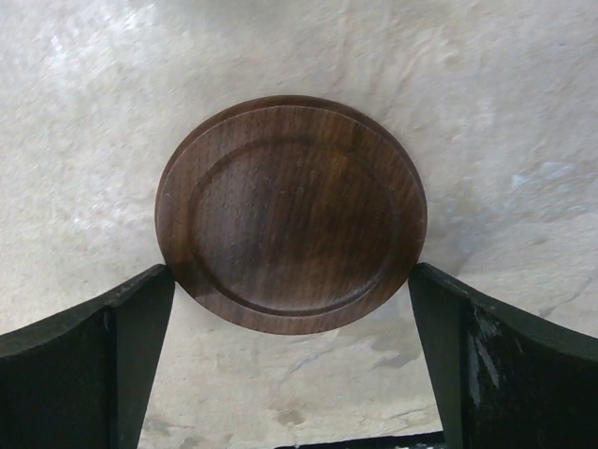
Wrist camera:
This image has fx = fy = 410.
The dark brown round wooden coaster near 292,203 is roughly 9 cm across.
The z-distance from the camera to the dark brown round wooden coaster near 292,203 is 13 cm.
